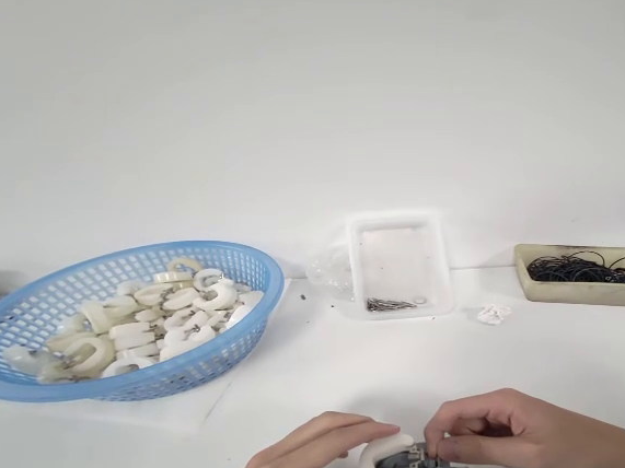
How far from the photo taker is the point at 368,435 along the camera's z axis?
7.81 inches

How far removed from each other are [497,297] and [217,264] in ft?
1.287

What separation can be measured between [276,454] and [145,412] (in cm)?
21.5

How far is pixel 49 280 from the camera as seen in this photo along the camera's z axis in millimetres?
468

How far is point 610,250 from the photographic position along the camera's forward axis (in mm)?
434

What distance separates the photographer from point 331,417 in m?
0.217

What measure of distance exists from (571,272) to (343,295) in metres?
0.327

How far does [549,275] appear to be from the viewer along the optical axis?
0.426m

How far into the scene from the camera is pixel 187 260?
515 mm

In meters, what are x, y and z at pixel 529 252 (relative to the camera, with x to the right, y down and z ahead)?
(0.319, 0.032, 0.459)

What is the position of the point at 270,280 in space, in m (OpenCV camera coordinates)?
(-0.044, 0.069, 0.396)

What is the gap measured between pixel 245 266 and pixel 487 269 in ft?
1.188

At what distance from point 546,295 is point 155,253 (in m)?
0.527

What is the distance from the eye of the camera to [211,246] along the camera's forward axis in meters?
0.499

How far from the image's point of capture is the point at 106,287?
1.643 feet

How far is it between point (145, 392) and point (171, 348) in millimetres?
56

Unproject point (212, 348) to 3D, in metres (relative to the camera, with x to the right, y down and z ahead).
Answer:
(-0.087, 0.135, 0.319)

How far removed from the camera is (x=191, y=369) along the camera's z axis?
32.7 cm

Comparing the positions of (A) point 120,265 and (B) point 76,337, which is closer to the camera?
(B) point 76,337
